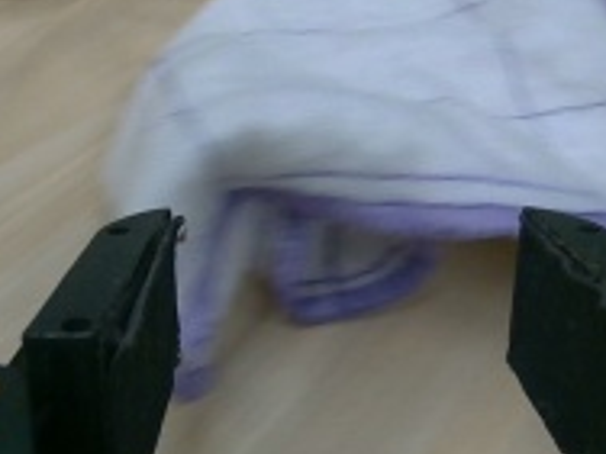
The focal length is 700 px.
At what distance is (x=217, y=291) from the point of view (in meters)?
0.146

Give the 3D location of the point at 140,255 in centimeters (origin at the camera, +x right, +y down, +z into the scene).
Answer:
(-2.1, 0.4, 8.8)

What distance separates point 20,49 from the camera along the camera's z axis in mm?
205

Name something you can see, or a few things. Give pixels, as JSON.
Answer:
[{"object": "cloth", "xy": [449, 94]}]

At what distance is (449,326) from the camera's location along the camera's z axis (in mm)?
170

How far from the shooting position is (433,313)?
0.172 metres

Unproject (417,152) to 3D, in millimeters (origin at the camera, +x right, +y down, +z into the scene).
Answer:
(23, -15, 141)

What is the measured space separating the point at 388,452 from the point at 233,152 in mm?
72

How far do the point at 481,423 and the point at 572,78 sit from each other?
86 millimetres

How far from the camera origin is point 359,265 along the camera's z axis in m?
0.169

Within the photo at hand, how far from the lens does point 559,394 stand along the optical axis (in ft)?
0.257

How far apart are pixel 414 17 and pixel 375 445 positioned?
0.373ft

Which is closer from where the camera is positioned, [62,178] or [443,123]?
[443,123]

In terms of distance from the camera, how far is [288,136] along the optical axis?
142 mm

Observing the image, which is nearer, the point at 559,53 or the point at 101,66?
the point at 559,53

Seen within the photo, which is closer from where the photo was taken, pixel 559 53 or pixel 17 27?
pixel 559 53

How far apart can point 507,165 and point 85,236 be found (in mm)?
101

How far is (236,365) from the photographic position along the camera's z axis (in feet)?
0.517
